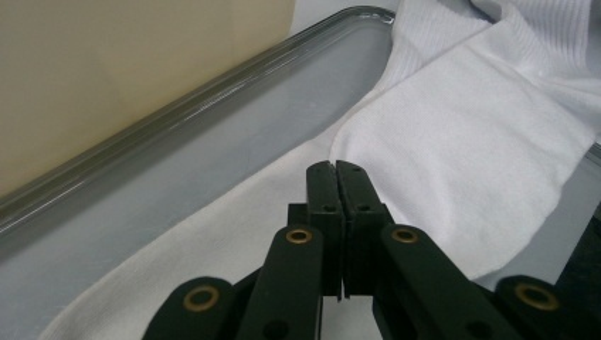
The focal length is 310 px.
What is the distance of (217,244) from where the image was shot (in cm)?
11.1

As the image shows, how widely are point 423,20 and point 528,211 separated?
12.0 cm

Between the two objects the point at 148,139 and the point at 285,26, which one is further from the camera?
the point at 285,26

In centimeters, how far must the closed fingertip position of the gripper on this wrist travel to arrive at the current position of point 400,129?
4.7

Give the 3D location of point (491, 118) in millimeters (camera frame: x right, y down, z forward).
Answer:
(96, -25, 152)

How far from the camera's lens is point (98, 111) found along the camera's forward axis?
118 mm

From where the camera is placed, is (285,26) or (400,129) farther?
(285,26)

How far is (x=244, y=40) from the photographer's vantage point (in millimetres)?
151

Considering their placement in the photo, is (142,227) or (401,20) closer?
(142,227)

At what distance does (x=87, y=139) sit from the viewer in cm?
12.4

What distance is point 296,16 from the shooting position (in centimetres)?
19.2

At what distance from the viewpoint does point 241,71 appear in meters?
0.160

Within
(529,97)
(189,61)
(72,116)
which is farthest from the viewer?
(529,97)

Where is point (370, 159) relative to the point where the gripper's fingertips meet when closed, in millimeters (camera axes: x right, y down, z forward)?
(18, -11, 12)

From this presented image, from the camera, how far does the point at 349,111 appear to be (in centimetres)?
15.8

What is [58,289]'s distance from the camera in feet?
0.352

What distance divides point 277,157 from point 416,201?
6.3 cm

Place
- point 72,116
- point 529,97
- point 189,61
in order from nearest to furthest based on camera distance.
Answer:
point 72,116 < point 189,61 < point 529,97

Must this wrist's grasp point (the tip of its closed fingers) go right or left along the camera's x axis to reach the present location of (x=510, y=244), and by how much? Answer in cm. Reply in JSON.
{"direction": "right", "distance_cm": 7.4}

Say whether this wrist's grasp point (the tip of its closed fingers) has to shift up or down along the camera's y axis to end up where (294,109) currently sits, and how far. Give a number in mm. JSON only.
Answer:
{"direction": "up", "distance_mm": 37}

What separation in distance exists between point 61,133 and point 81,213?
3.2 centimetres

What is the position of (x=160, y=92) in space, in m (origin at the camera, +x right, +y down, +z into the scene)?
(-0.061, -0.034, 0.135)

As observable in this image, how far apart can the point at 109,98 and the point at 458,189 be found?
144 mm

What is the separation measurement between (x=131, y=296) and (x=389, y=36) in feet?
0.626

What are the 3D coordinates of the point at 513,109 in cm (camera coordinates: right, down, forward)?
(11.2, -3.1, 15.9)

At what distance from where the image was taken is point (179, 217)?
0.124 meters

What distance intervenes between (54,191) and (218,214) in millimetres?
66
